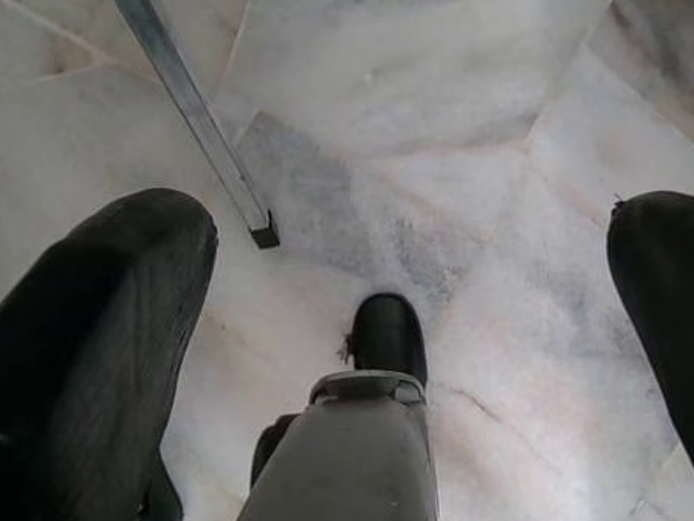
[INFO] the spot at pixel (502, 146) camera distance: 24.8 inches
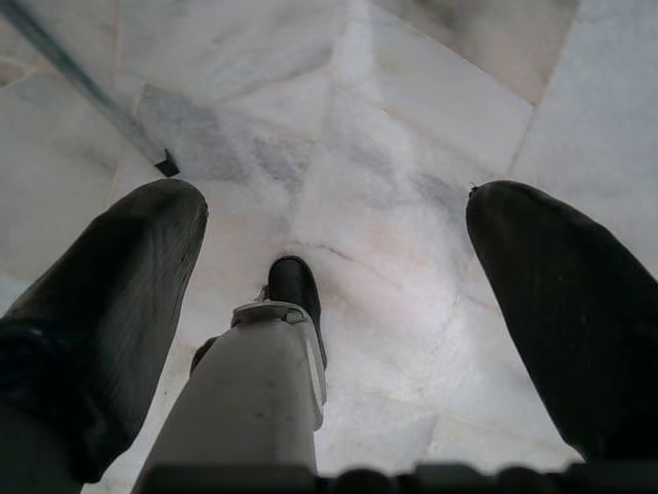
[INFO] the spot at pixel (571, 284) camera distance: 2.7 inches
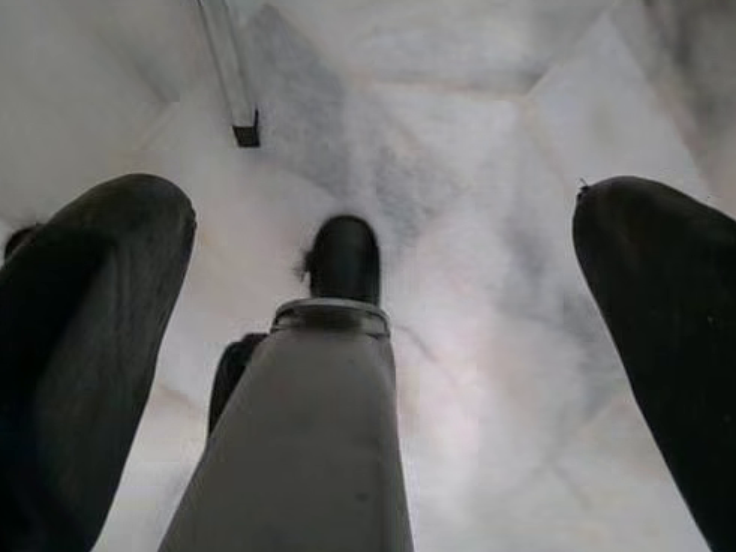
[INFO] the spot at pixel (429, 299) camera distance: 25.2 inches
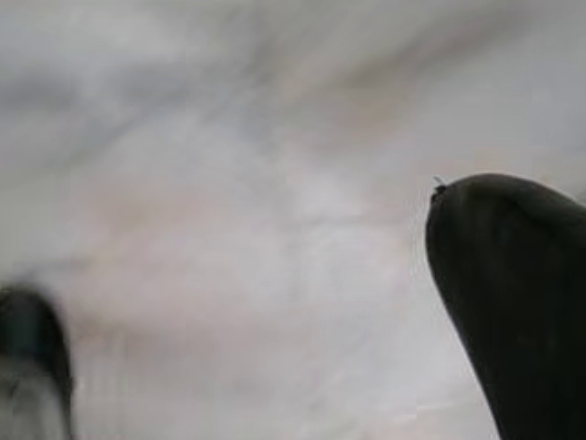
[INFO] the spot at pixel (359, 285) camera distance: 24.2 inches
